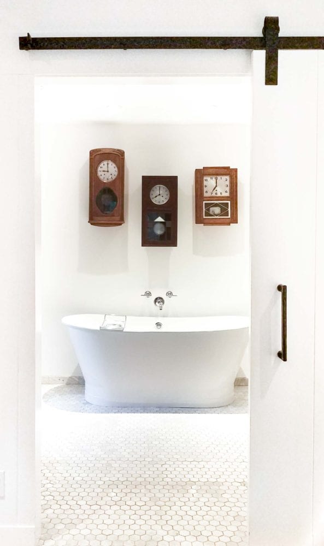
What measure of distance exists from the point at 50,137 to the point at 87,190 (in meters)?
0.64

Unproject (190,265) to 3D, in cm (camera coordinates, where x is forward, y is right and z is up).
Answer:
(394, 28, 8)

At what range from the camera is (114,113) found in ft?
12.0

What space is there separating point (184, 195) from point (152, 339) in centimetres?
155

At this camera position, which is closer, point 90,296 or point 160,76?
point 160,76

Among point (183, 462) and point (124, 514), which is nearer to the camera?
point (124, 514)

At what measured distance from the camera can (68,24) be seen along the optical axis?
63.8 inches

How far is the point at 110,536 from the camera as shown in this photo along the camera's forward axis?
5.73 feet

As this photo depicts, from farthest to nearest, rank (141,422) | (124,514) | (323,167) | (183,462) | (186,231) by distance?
(186,231)
(141,422)
(183,462)
(124,514)
(323,167)

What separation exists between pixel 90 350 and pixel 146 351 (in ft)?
1.51

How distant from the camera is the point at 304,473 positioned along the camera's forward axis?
5.30ft

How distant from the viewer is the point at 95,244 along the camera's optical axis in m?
3.95

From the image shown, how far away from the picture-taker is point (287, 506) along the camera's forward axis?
5.28 ft

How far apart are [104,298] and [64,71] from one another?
2.58 meters

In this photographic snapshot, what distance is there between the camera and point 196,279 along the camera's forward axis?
394 centimetres

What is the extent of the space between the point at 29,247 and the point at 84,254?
2.31 meters

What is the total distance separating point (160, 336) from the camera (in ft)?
10.2

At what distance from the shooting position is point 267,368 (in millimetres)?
1614

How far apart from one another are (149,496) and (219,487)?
1.27 ft

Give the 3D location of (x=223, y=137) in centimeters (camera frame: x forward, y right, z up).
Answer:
(395, 61, 134)

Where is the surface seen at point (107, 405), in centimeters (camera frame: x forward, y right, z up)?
(338, -47, -113)

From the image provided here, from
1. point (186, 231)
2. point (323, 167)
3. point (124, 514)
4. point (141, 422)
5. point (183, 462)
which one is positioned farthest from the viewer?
point (186, 231)

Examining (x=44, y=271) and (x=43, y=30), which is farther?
(x=44, y=271)
